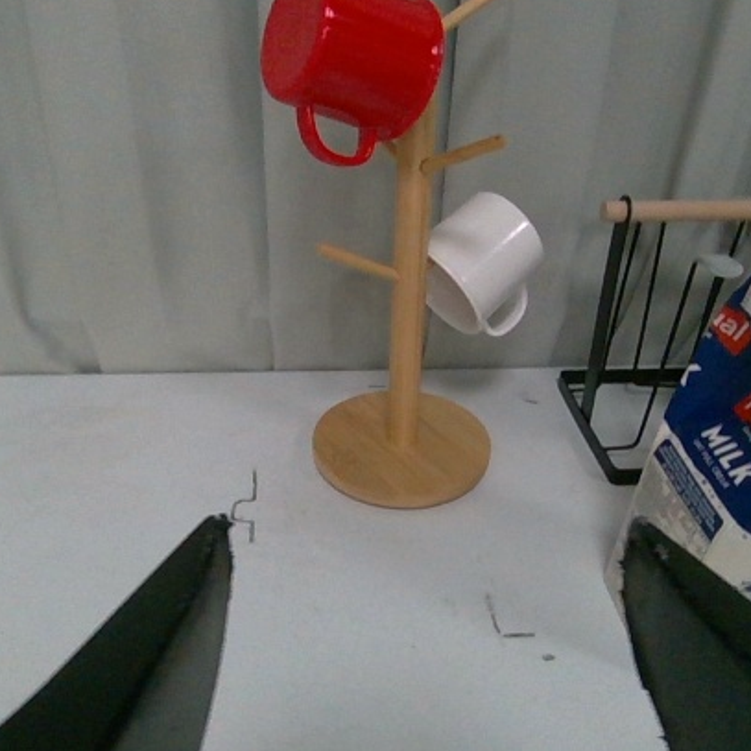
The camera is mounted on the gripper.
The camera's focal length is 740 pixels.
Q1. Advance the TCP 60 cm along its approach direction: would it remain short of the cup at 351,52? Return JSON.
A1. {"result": false}

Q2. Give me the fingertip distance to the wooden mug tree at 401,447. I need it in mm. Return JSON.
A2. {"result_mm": 412}

